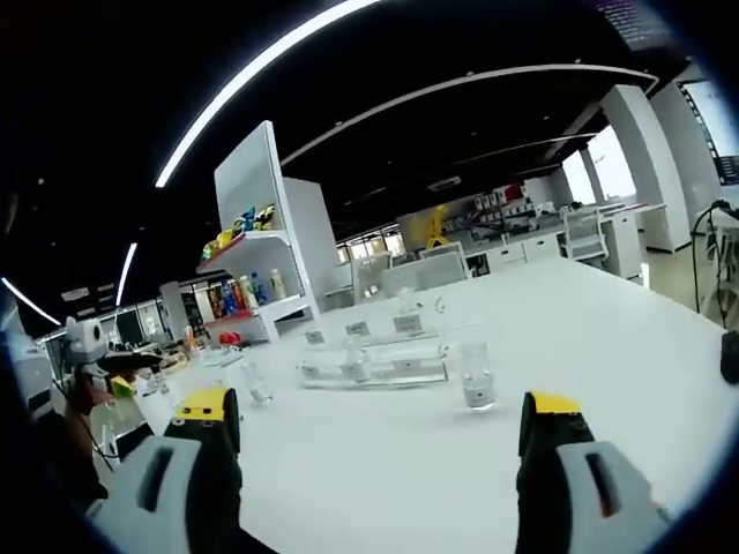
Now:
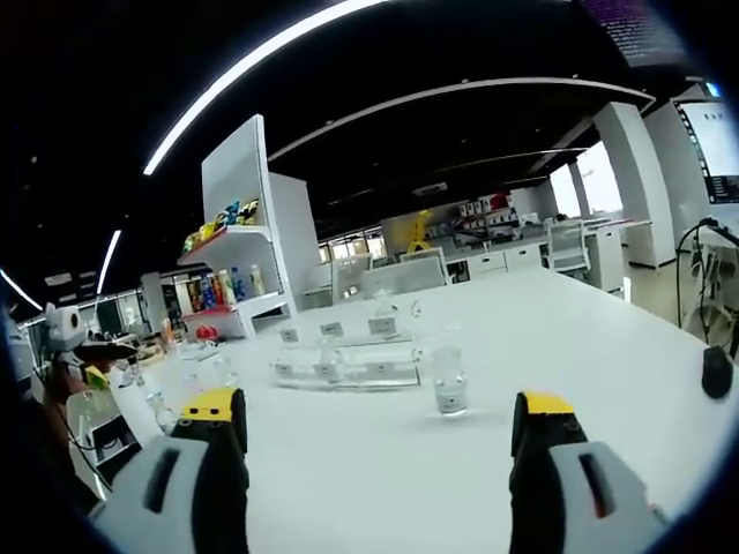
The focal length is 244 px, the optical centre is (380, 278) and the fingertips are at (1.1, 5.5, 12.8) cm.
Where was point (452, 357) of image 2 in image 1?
[479, 351]
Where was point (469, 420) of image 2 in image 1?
[497, 414]
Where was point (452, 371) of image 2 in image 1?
[479, 365]
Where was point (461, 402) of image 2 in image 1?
[488, 395]
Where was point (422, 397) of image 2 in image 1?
[449, 392]
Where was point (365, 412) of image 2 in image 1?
[394, 410]
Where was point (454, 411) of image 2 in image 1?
[482, 405]
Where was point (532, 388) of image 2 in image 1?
[545, 385]
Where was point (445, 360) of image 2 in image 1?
[472, 355]
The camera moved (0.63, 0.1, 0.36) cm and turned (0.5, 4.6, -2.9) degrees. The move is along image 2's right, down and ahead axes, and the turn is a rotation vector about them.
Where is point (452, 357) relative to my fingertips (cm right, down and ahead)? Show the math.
In image 1: (479, 351)
Lens distortion: small
Corrected for the turn = (479, 351) rotated by (-0.5, -4.6, 2.9) degrees = (453, 356)
Shift in x = 453 - 452 = 1 px, too small to triangulate
Depth by eye ≈ 27.4 cm
Right of the camera ≈ 8.7 cm
Down from the camera ≈ 9.5 cm
Offset = (right, down, depth) - fingertips = (8.7, 9.5, 27.4) - (1.1, 5.5, 12.8) = (7.6, 4.0, 14.6) cm
Is that point where the fingertips would close? no
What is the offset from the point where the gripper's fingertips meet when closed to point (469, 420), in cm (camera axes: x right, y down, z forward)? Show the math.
In image 1: (497, 414)
Lens distortion: too large to triangulate
Depth by eye ≈ 25.5 cm
Right of the camera ≈ 11.3 cm
Down from the camera ≈ 18.0 cm
Offset = (right, down, depth) - fingertips = (11.3, 18.0, 25.5) - (1.1, 5.5, 12.8) = (10.2, 12.5, 12.7) cm
Is that point where the fingertips would close? no
